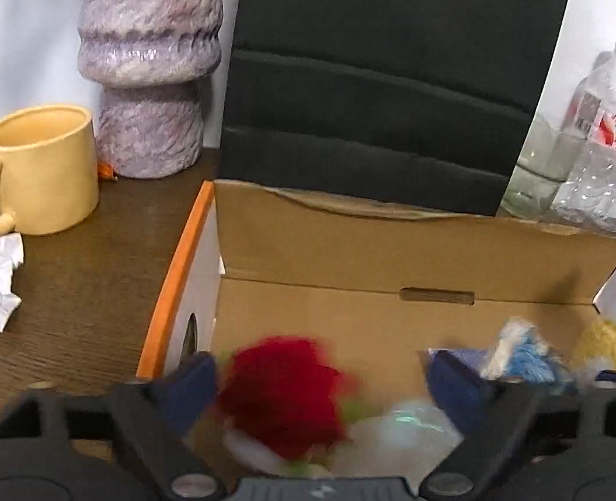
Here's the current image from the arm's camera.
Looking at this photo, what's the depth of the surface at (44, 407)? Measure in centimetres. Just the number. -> 7.9
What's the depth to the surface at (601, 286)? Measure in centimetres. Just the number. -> 31.4
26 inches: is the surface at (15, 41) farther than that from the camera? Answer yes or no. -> No.
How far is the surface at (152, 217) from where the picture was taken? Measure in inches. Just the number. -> 13.6
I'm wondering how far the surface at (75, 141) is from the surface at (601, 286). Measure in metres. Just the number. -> 0.443
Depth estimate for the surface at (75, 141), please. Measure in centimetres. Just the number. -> 28.8
